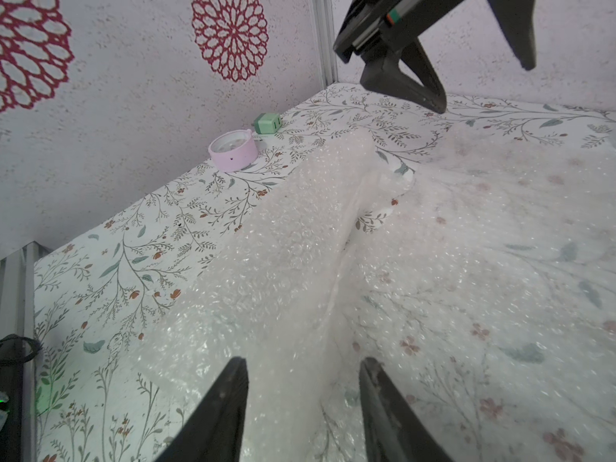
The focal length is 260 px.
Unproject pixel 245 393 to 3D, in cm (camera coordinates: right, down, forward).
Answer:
(-2.3, 5.6, 9.7)

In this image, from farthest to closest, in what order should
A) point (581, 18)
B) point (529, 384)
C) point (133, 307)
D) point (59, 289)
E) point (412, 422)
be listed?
point (581, 18), point (59, 289), point (133, 307), point (529, 384), point (412, 422)

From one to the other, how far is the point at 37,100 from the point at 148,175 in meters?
0.18

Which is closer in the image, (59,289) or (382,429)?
(382,429)

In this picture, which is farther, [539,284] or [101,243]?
[101,243]

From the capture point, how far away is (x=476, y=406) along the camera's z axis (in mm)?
178

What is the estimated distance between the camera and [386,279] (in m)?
0.26

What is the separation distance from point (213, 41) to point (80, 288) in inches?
18.42

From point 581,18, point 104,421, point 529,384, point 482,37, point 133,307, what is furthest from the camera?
point 482,37

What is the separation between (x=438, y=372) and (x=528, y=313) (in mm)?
88

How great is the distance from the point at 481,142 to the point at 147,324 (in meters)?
0.48

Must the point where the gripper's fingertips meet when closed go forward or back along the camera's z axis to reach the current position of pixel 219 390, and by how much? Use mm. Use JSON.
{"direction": "back", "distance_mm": 20}

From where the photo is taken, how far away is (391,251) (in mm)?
276

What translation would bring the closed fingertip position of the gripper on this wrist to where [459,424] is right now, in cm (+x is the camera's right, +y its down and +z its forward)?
(10.1, 6.9, 7.7)

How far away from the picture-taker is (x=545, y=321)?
204mm

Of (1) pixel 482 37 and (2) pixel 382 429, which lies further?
(1) pixel 482 37

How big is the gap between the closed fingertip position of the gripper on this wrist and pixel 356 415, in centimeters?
12.2

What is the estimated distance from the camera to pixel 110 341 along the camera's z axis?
0.882 feet

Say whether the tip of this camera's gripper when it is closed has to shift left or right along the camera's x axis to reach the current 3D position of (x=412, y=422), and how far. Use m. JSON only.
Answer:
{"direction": "right", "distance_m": 0.028}

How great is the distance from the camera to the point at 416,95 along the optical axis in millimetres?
197

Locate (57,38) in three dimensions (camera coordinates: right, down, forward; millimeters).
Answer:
(-368, -263, 365)

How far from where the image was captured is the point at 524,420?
0.554ft

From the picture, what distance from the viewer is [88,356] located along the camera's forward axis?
262 mm

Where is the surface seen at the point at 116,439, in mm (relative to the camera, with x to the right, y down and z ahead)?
(-154, 156, 206)

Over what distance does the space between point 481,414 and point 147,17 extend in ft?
2.10

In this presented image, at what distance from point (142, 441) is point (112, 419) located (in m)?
0.04

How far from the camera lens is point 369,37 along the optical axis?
0.19m
